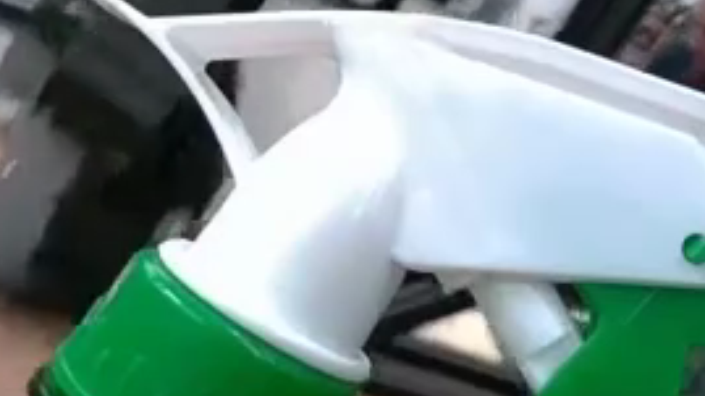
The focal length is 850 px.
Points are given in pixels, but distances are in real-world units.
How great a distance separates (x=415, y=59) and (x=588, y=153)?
2.2 cm

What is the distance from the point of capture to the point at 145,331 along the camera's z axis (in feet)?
0.31

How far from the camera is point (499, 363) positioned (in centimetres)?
70.9

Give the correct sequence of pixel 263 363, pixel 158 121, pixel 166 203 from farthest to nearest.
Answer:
pixel 166 203
pixel 158 121
pixel 263 363

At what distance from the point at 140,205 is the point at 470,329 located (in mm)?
342

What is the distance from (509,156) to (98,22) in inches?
16.39

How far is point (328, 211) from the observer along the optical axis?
9.6cm

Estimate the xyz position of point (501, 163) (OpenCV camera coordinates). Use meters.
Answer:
(0.017, -0.004, 0.096)

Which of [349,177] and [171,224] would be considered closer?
[349,177]

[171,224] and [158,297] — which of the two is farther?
[171,224]

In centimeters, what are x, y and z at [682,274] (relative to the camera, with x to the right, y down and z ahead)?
(3.7, 0.8, 9.1)

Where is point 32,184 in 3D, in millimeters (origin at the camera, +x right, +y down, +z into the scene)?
(-188, -5, 561)

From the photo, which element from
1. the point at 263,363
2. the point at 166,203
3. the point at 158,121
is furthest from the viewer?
the point at 166,203

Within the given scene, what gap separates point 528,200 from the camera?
0.10 m

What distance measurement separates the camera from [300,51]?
10.9cm

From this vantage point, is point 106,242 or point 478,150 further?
point 106,242

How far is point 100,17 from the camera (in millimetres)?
480

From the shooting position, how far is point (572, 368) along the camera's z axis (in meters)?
0.09

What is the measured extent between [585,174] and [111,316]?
0.06 meters

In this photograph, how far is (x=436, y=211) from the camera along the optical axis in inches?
3.81

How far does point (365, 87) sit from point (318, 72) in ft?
0.05

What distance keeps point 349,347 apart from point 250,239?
0.02 meters

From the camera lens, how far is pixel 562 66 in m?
0.10
